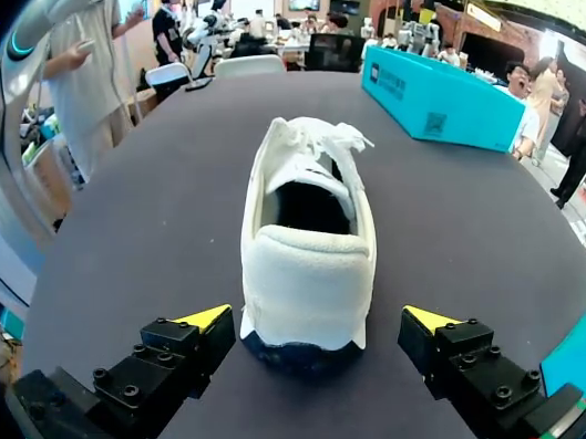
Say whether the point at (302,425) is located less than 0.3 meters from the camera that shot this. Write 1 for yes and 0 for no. 1
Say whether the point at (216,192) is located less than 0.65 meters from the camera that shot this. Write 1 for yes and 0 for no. 1
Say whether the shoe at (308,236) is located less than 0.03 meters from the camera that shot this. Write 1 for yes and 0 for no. 0
